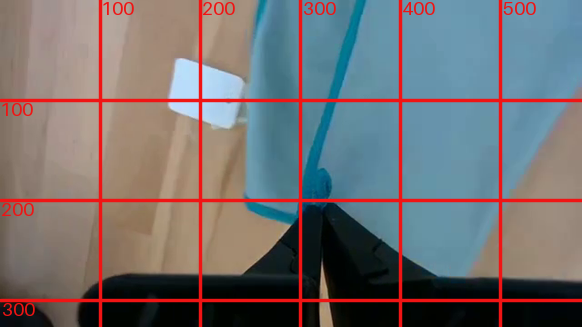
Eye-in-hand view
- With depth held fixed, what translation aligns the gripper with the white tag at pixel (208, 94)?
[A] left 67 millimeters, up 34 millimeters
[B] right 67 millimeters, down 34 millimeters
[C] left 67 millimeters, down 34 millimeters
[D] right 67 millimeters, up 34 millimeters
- A
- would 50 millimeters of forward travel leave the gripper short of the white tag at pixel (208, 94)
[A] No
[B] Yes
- B
